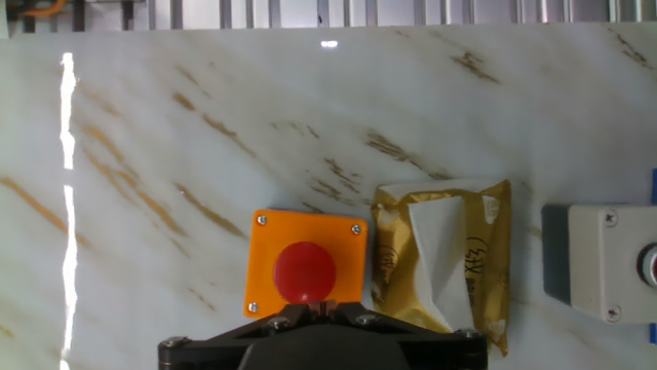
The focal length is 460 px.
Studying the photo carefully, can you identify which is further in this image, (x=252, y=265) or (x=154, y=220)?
(x=154, y=220)

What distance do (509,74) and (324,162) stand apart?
168 mm

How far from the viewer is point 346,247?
1.020 feet

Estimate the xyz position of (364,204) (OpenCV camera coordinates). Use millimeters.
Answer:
(27, 19, 377)

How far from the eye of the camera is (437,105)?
37.9 cm

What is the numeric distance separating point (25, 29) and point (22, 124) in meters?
0.077

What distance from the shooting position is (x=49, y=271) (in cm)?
37.0

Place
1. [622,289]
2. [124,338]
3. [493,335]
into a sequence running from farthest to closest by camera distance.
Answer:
[124,338] → [493,335] → [622,289]

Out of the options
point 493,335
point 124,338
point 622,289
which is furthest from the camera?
point 124,338

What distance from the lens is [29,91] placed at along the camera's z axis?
373mm

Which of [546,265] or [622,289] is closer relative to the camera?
[622,289]

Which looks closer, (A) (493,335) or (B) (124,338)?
(A) (493,335)

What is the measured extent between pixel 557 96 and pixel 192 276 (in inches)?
13.01

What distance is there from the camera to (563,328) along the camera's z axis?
0.376 m

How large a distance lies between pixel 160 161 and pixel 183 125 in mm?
34

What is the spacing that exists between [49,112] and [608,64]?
45.5 centimetres

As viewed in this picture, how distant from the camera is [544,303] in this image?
37.6 centimetres

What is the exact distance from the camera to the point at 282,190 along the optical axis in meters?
0.376

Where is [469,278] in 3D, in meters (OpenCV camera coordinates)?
(0.091, 0.064, 0.308)

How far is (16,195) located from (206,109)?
0.542 ft

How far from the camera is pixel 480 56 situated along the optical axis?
0.381 m

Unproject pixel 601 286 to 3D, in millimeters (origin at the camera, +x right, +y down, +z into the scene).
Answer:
(172, 67, 297)

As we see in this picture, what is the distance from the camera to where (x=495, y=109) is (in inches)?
14.96
